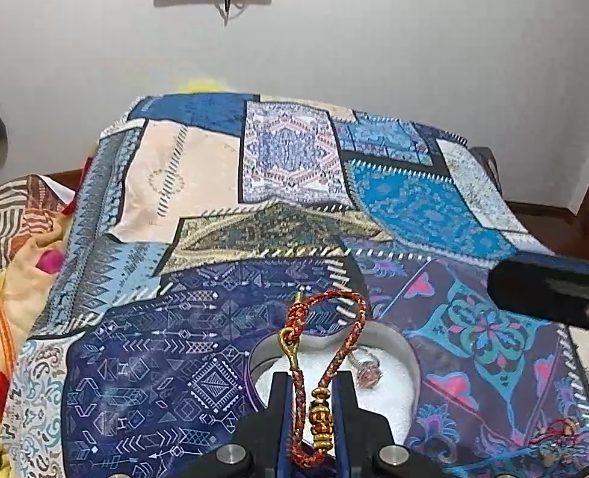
Compare the depth of the surface at (152,27) and the surface at (479,422); which is closer to the camera?
a) the surface at (152,27)
b) the surface at (479,422)
b
How far into the scene is the surface at (372,59), counting from the camera?
a) 744 mm
b) 1308 mm
b
How much more distant than the surface at (502,361) is the surface at (131,76)?
a) 970 mm
b) 1969 mm
a
